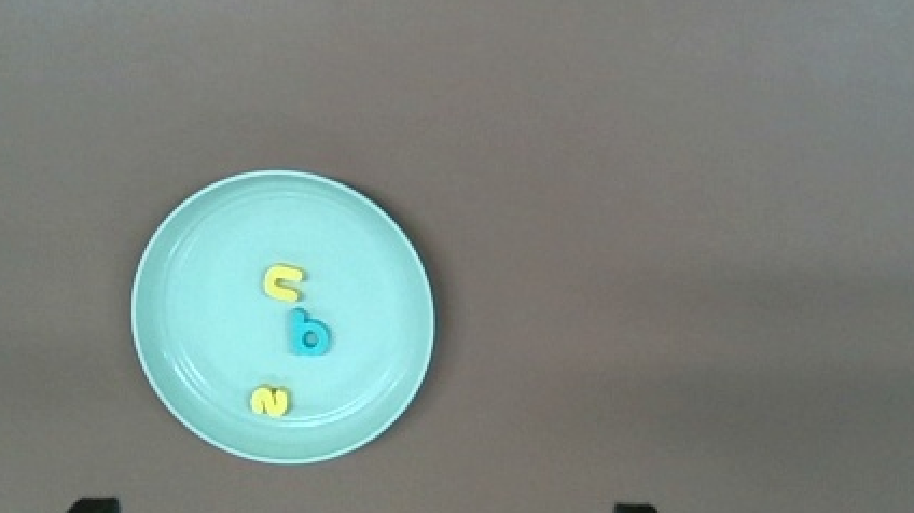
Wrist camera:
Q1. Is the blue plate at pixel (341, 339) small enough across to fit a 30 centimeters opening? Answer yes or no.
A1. yes

